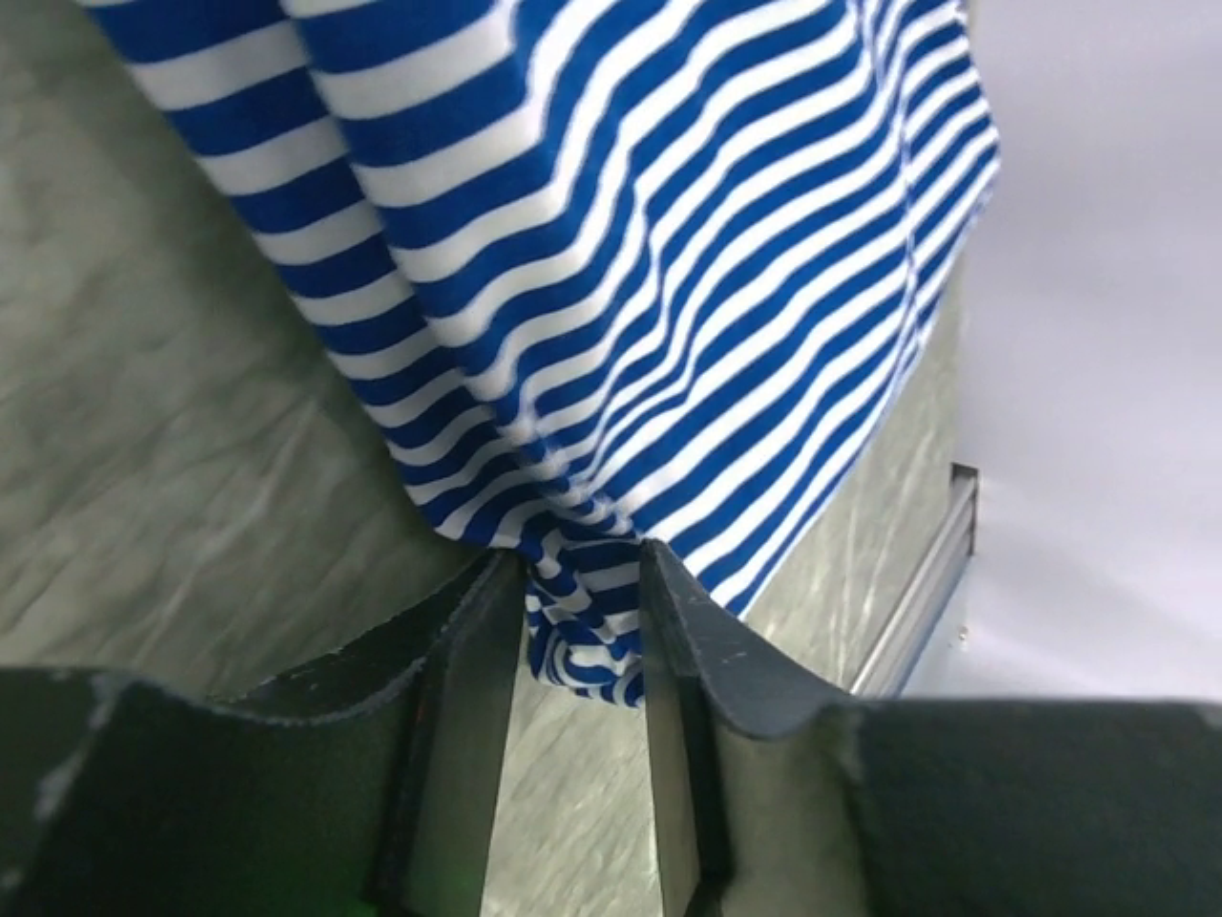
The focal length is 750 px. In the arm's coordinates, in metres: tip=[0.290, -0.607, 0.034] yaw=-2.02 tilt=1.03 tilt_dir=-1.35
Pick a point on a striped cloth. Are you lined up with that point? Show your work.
Striped cloth: at (617, 253)
Spot straight below the gripper: (578, 552)
Offset right in the image ≈ -0.014 m, ignoring height (the point only appears right of the landing spot because of the viewpoint)
Offset up in the image ≈ 0.059 m
Image right, in the arm's axes = (cos(yaw), sin(yaw)) = (cos(-2.02), sin(-2.02)) = (-0.434, -0.901)
Image up, in the arm's axes = (-sin(yaw), cos(yaw)) = (0.901, -0.434)
Move = offset right · image right + offset up · image up = -0.014 · (-0.434, -0.901) + 0.059 · (0.901, -0.434) = (0.059, -0.013) m
Goal = tip + move = (0.290, -0.607) + (0.059, -0.013) = (0.349, -0.620) m
Distance to move = √(0.059² + (-0.013)²) = 0.060 m
Lined up (within 0.02 m)? 0.060 ≥ 0.02, so no
